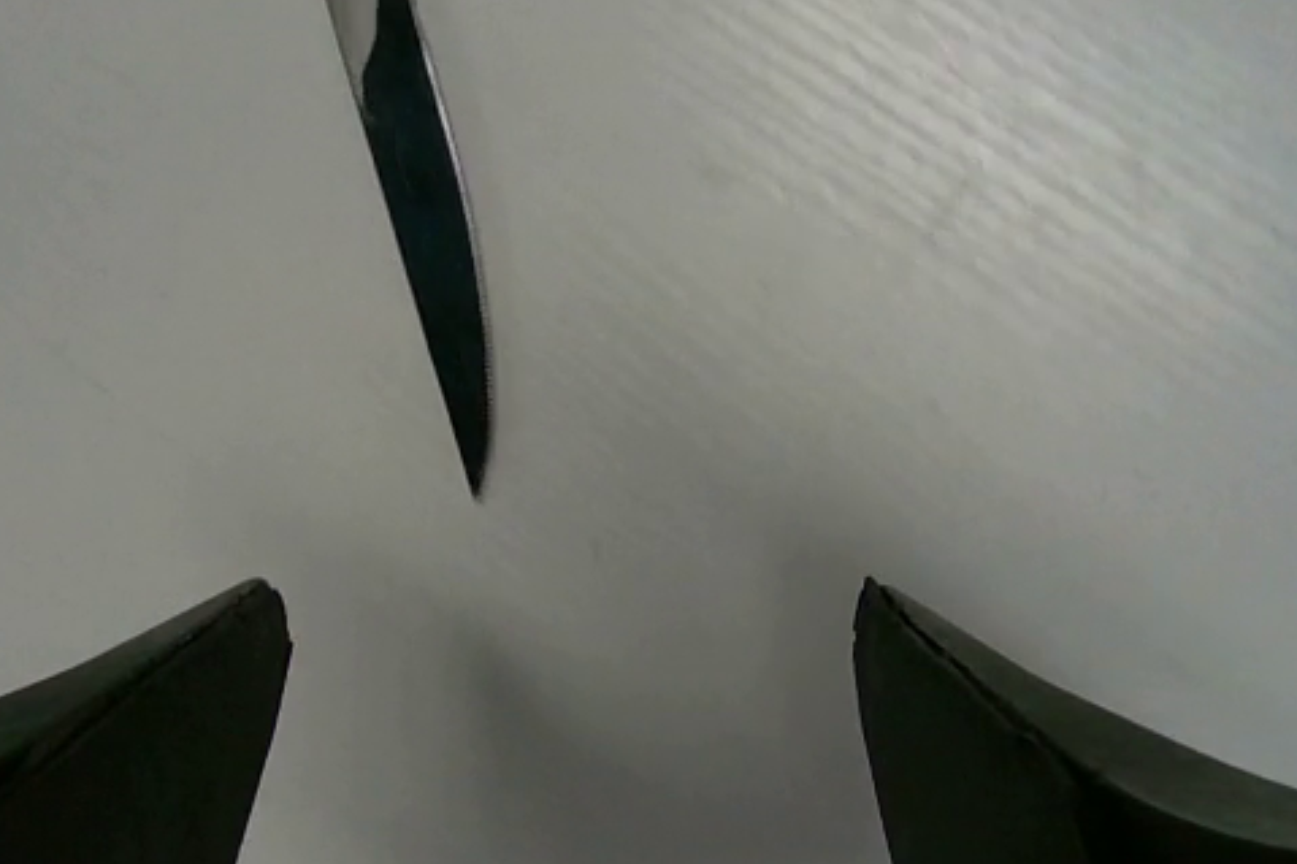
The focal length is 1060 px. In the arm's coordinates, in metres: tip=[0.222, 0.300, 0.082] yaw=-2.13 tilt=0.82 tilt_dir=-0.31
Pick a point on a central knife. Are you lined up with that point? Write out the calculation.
Central knife: pixel (391, 79)
Spot straight below the gripper: (668, 539)
Offset right in the image ≈ -0.056 m
Offset up in the image ≈ 0.092 m
Image right, in the arm's axes = (cos(yaw), sin(yaw)) = (cos(-2.13), sin(-2.13)) = (-0.531, -0.848)
Image up, in the arm's axes = (-sin(yaw), cos(yaw)) = (0.848, -0.531)
Move = offset right × image right + offset up × image up = -0.056 × (-0.531, -0.848) + 0.092 × (0.848, -0.531) = (0.108, -0.001) m
Goal = tip + move = (0.222, 0.300) + (0.108, -0.001) = (0.330, 0.299) m
Length of the move = √(0.108² + (-0.001)²) = 0.108 m
Lined up (within 0.02 m)? 0.108 ≥ 0.02, so no
